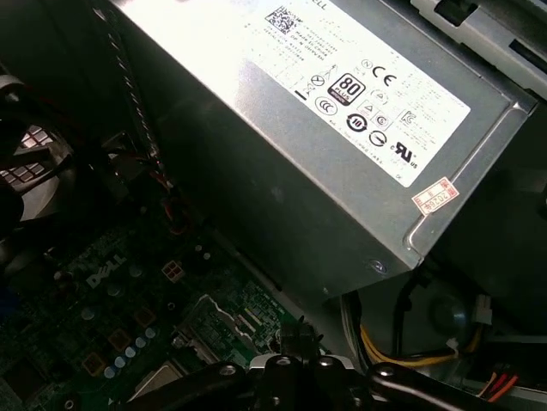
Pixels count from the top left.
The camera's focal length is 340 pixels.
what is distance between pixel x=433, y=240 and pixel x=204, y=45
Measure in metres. About 0.094m.
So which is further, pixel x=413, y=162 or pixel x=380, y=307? Pixel x=380, y=307.
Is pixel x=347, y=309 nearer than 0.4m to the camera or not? Yes.
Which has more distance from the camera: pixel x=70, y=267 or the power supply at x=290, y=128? Pixel x=70, y=267.
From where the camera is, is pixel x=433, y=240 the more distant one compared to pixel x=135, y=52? No.
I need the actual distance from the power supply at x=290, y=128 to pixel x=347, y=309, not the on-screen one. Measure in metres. About 0.148m.
